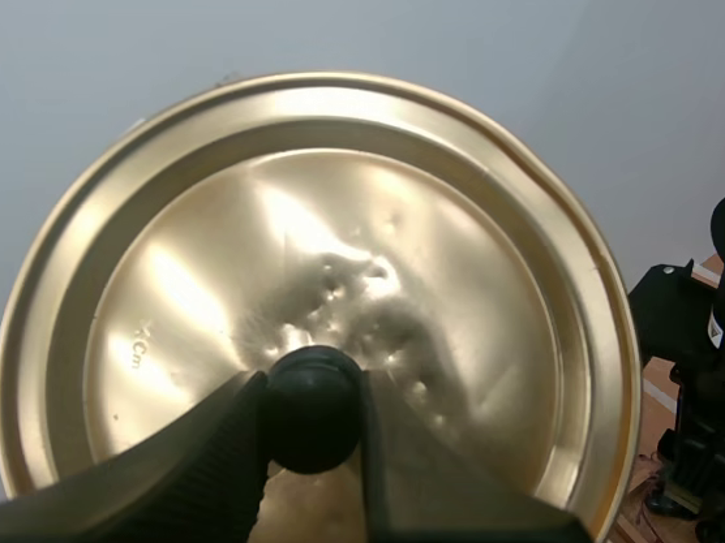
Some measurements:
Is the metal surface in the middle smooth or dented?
Dented
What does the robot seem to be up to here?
Gripping a lid's knob
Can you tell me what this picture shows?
A close view of a round, gold-coloured metal lid with a dark knob between two gripper fingers, with a pale surface behind it and black equipment off to the right.
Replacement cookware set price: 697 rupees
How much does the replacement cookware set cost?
697 rupees
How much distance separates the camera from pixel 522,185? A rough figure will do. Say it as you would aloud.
Fourteen centimetres
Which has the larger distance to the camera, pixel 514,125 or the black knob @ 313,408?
Pixel 514,125
